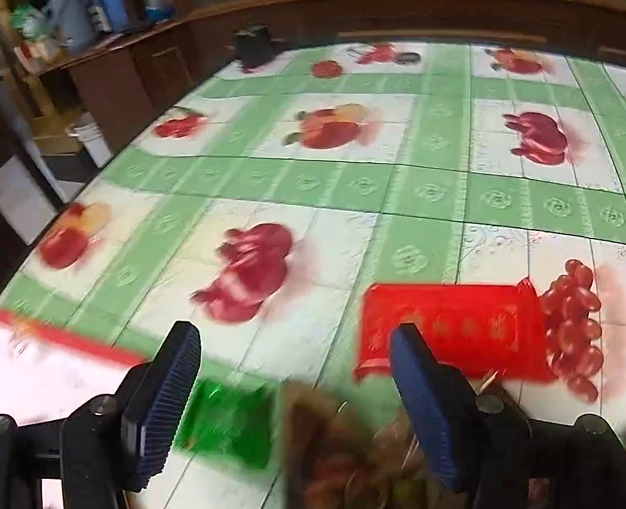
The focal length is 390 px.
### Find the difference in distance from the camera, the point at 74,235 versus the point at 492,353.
14.8 centimetres

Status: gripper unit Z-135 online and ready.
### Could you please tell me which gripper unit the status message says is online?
The gripper unit that is online is Z-135.

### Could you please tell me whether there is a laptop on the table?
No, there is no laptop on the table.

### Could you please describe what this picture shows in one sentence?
A gripper with two dark, ridged fingers is held over a table with a green and white fruit-patterned covering, where a red packet, a shiny green packet and some other items lie.

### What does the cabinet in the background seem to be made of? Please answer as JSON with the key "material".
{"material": "wood"}

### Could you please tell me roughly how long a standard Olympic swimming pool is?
50 metres

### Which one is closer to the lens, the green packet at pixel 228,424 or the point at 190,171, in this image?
the green packet at pixel 228,424

